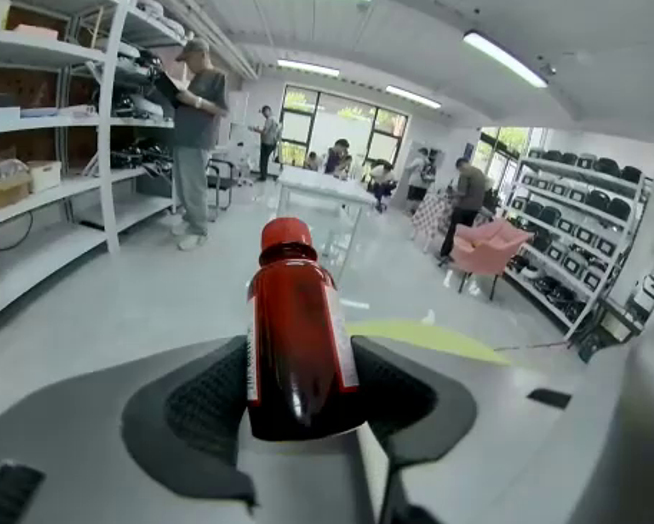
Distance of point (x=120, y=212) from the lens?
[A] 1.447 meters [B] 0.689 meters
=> A
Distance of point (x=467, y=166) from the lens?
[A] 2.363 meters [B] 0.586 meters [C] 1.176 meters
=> A
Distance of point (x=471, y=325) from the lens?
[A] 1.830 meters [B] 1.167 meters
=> A
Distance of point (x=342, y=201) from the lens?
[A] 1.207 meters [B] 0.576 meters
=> A
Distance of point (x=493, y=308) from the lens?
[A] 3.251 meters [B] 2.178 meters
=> B
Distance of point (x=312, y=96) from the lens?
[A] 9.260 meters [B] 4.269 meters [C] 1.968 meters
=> B
